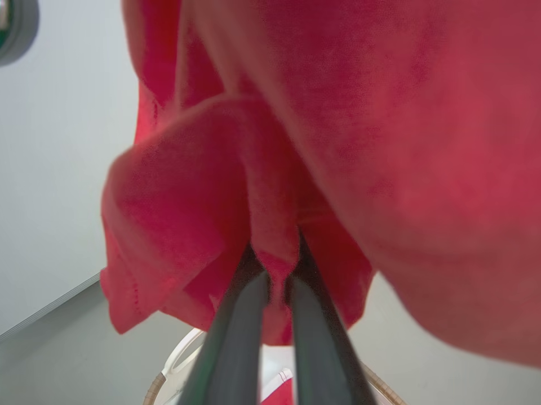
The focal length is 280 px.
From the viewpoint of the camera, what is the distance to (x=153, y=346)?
0.50 metres

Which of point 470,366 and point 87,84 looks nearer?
point 87,84

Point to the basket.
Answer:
(158,385)

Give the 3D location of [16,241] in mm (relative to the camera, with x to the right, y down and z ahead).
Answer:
(-387, 59, 403)

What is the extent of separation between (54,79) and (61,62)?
2.3 centimetres

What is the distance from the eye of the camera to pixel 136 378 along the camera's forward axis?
462 millimetres

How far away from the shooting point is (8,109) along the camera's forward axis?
0.33 m

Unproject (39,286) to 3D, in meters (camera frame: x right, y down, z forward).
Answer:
(-0.397, 0.144, 0.459)

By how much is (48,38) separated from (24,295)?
405mm

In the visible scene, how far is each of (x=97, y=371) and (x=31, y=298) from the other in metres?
0.17

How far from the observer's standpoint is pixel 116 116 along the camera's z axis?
1.416 ft

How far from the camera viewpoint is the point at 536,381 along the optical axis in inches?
17.41

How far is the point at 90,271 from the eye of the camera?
520 millimetres

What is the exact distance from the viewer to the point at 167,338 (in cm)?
51.4

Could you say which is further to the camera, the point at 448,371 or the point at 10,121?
the point at 448,371

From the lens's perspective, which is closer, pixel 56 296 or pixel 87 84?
pixel 87 84

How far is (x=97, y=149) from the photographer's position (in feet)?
1.42

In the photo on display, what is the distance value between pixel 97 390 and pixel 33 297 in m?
0.19
